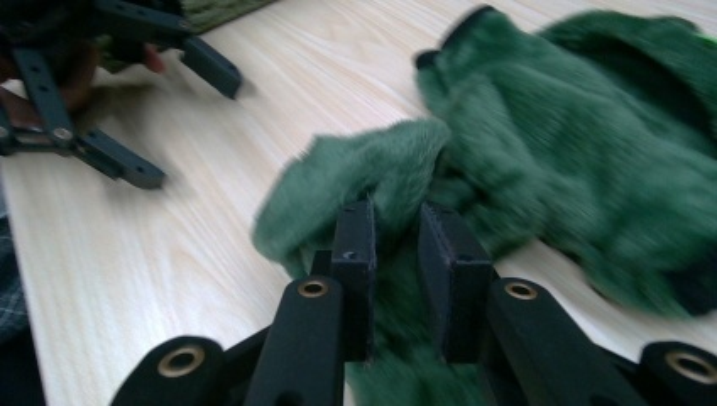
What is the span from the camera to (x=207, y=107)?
252mm

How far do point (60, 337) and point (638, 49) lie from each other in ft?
1.056

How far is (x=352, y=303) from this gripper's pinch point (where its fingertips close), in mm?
42

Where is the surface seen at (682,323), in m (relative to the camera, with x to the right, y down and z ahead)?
(0.128, 0.048, 0.144)

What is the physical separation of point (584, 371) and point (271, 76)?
0.849 feet

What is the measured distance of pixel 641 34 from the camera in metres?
0.183

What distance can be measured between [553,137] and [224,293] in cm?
16.5

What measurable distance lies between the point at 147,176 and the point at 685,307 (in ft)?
0.796

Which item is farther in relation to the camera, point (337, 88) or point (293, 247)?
point (337, 88)

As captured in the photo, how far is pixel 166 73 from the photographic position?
0.281 metres

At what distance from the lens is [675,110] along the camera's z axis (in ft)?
0.596

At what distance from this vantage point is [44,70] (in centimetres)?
18.1

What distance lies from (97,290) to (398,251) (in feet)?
0.510

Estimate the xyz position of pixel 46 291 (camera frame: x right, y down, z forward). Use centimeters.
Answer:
(-15.7, 4.5, 18.3)

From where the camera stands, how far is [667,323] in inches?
5.70

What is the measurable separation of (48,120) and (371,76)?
7.10 inches

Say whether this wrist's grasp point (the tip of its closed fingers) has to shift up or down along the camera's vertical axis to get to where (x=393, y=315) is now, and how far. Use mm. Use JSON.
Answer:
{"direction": "down", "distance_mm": 29}

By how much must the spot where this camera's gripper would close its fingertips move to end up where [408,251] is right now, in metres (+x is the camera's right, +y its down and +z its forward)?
(0.008, 0.010, 0.014)

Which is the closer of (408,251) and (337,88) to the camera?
(408,251)

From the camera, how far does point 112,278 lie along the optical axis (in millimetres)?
183

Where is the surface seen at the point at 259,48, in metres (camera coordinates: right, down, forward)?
(-0.077, -0.121, 0.286)

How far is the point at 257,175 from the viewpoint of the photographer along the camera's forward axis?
212 millimetres

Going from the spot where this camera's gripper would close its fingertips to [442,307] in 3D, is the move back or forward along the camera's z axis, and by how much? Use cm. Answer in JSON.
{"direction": "back", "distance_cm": 3.4}

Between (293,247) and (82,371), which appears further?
(82,371)

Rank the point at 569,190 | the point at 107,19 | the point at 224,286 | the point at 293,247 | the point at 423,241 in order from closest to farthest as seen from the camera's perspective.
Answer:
the point at 423,241
the point at 293,247
the point at 569,190
the point at 224,286
the point at 107,19

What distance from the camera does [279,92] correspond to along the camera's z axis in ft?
0.827

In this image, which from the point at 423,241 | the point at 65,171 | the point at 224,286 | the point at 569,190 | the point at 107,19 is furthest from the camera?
the point at 65,171
